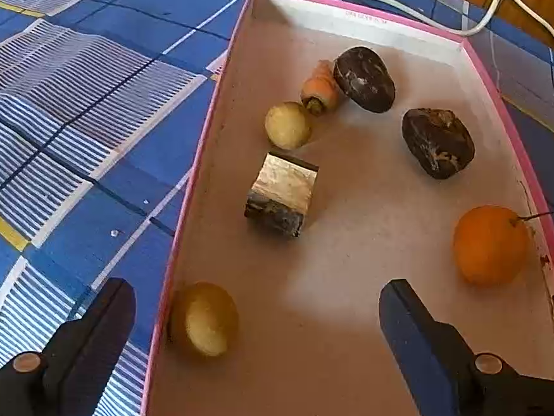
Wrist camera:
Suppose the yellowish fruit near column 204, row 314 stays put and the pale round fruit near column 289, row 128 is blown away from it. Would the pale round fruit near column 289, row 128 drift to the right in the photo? Yes.
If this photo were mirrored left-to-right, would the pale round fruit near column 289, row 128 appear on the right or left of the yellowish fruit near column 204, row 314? Left.
